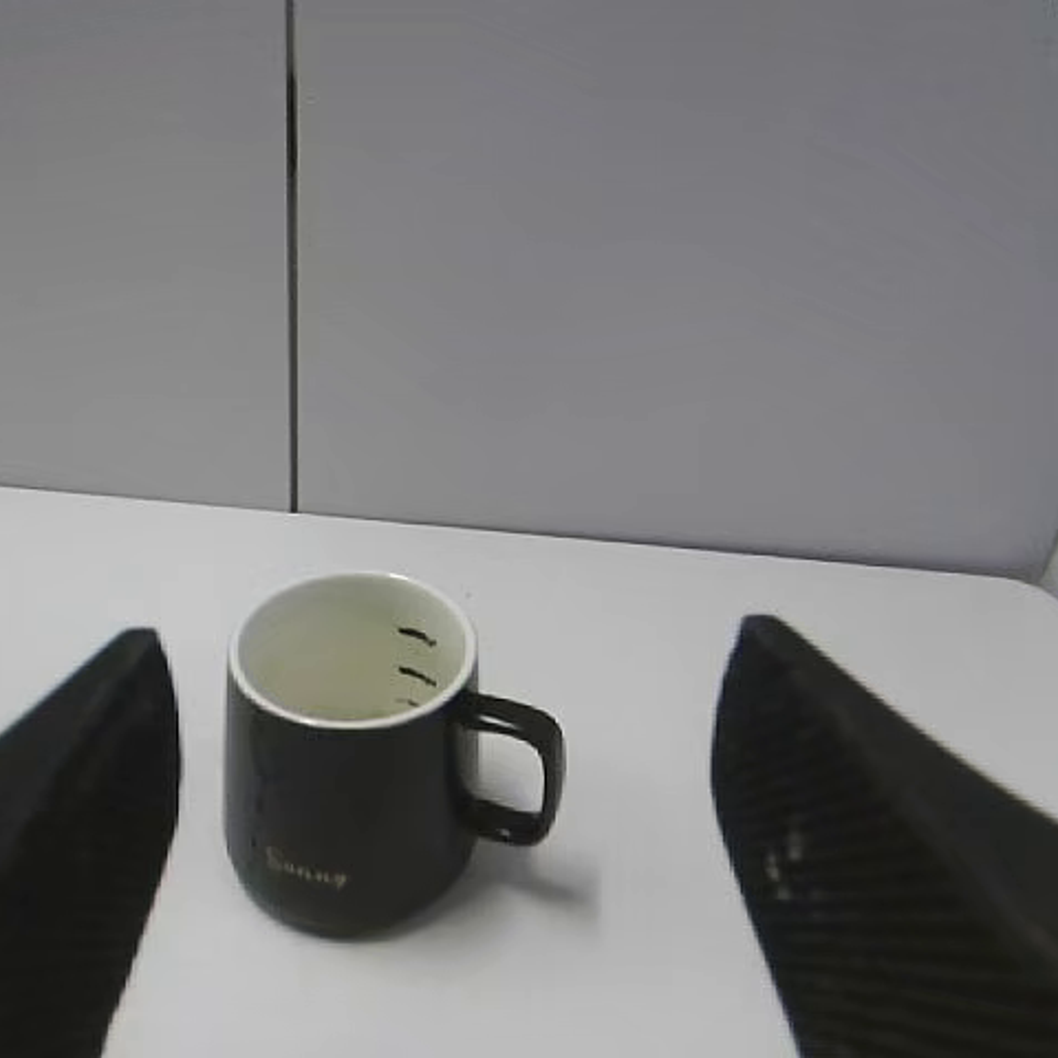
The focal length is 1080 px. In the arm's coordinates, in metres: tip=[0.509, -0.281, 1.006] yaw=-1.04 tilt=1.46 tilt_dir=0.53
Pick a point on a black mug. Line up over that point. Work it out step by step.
Black mug: at (355, 759)
Spot straight below the gripper: below the image
Gap right in the image ≈ -0.032 m
Gap up in the image ≈ 0.142 m
Image right, in the arm's axes = (cos(yaw), sin(yaw)) = (cos(-1.04), sin(-1.04)) = (0.506, -0.862)
Image up, in the arm's axes = (-sin(yaw), cos(yaw)) = (0.862, 0.506)
Move = gap right * image right + gap up * image up = -0.032 * (0.506, -0.862) + 0.142 * (0.862, 0.506) = (0.106, 0.099) m
Goal = tip + move = (0.509, -0.281) + (0.106, 0.099) = (0.615, -0.182) m
Distance to move = sqrt(0.106^2 + 0.099^2) = 0.145 m
Lined up already (within 0.02 m)? 0.145 >= 0.02, so no
